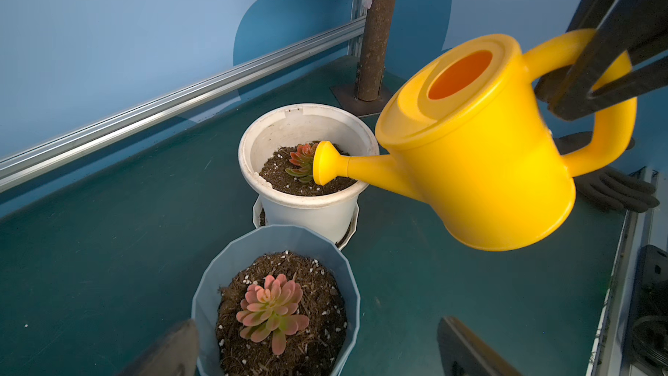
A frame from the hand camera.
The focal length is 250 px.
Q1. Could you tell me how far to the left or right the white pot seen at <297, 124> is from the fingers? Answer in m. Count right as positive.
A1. -0.030

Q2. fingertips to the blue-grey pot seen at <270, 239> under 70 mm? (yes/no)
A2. No

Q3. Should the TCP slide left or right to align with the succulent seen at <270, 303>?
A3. left

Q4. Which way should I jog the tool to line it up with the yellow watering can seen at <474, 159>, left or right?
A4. right

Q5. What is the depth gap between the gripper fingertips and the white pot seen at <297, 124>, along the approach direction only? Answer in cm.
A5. 27.7

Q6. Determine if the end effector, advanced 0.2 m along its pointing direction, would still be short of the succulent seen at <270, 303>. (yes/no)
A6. No

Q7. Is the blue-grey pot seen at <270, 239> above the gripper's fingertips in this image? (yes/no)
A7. Yes

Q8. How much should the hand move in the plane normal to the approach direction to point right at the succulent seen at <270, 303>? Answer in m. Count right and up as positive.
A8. -0.044, -0.106

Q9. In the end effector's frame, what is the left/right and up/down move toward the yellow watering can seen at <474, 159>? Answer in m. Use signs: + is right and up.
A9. 0.094, 0.030

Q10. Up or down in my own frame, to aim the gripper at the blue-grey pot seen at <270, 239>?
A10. down

